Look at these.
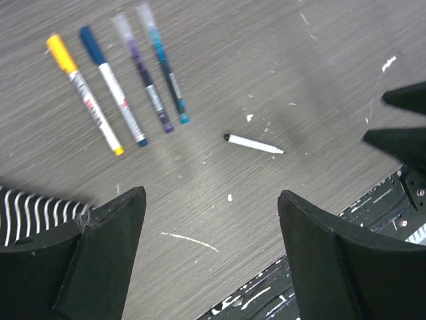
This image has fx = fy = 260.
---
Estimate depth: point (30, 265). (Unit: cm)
Looks like 6.0 cm.
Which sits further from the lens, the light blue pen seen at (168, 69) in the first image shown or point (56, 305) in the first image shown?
That would be the light blue pen seen at (168, 69) in the first image shown.
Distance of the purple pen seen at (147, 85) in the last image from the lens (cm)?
The depth is 29.8 cm.
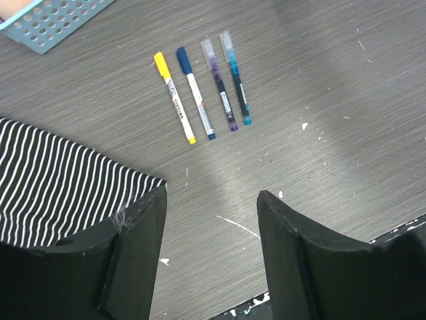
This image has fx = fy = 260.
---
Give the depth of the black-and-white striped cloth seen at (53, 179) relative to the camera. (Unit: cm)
Looks like 36.0 cm.
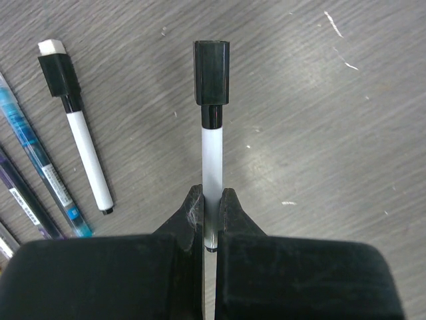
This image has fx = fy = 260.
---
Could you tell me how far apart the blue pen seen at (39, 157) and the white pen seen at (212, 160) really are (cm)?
Around 12.2 cm.
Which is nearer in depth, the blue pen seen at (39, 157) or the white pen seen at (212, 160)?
The white pen is closer to the camera.
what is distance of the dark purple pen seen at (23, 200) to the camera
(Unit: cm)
About 17.4 cm from the camera.
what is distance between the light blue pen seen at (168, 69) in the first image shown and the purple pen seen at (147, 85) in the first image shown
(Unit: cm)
Best guess: 3.0 cm.
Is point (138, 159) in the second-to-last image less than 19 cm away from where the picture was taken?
No
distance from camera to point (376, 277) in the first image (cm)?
Somewhere near 6.7 cm.
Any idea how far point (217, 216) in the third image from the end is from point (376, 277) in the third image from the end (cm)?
It comes to 27.6 cm.
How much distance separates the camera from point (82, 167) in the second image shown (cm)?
35.8 cm from the camera.
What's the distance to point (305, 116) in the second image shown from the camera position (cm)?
It's 38.3 cm away.
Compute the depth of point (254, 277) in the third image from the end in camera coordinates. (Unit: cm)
35.6 cm from the camera.
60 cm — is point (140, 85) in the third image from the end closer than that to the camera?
Yes
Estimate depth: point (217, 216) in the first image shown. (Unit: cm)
Somewhere near 33.8 cm.
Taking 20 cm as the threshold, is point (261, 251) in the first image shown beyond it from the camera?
Yes
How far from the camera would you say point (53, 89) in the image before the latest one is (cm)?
I'd say 37.7 cm.
